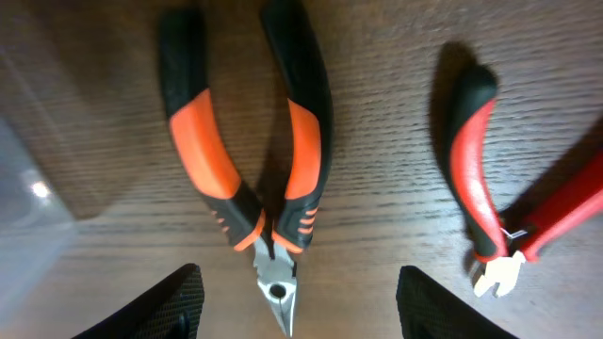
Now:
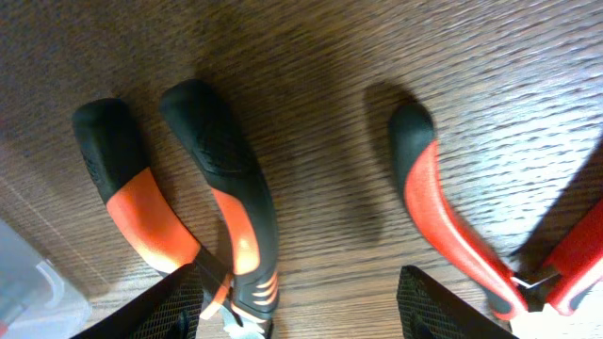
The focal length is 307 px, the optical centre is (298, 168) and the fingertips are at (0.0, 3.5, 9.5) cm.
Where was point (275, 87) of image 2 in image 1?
[365, 25]
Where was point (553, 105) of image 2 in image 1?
[574, 90]
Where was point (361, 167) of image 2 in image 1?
[411, 116]
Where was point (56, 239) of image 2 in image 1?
[56, 147]
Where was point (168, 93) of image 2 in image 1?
[270, 4]
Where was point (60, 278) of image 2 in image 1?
[45, 194]
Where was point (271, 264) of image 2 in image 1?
[319, 194]
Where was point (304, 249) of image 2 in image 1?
[333, 188]
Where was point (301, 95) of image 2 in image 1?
[384, 39]
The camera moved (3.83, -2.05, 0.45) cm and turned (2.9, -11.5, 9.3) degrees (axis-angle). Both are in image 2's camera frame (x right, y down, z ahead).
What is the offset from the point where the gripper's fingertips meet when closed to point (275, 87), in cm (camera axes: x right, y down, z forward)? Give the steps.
Match in image 1: (365, 25)
Lens distortion: small
With the camera's turn undone = (365, 25) rotated by (-2.9, 11.5, -9.3) degrees = (406, 22)
Shift in x = 406 - 275 = 131 px
Pixels from centre = 406 - 298 = 108 px
Depth = (focal length × move right - pixels from centre × move ahead) / shift = (307 × 3.83 - 108 × 0.45) / 131 = (1175.81 - 48.6) / 131 = 1127.21 / 131 = 8.6 cm
Right of the camera = (x - centre x) × depth / focal length = (275 - 298) × 8.6 / 307 = -0.6 cm
Down from the camera = (y - centre y) × depth / focal length = (87 - 168) × 8.6 / 307 = -2.3 cm
From the fingertips = (right, down, depth) - fingertips = (-0.6, -2.3, 8.6) - (0.0, 3.5, 9.5) = (-0.6, -5.8, -0.9) cm
Between the fingers? no
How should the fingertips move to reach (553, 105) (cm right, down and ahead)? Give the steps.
Match in image 1: (574, 90)
Lens distortion: small
With the camera's turn undone = (574, 90) rotated by (-2.9, 11.5, -9.3) degrees = (684, 31)
Shift in x = 684 - 553 = 131 px
Pixels from centre = 684 - 298 = 386 px
Depth = (focal length × move right - pixels from centre × move ahead) / shift = (307 × 3.83 - 386 × 0.45) / 131 = (1175.81 - 173.7) / 131 = 1002.11 / 131 = 7.6 cm
Right of the camera = (x - centre x) × depth / focal length = (553 - 298) × 7.6 / 307 = 6.3 cm
Down from the camera = (y - centre y) × depth / focal length = (105 - 168) × 7.6 / 307 = -1.6 cm
From the fingertips = (right, down, depth) - fingertips = (6.3, -1.6, 7.6) - (0.0, 3.5, 9.5) = (6.3, -5.1, -1.9) cm
Between the fingers? no
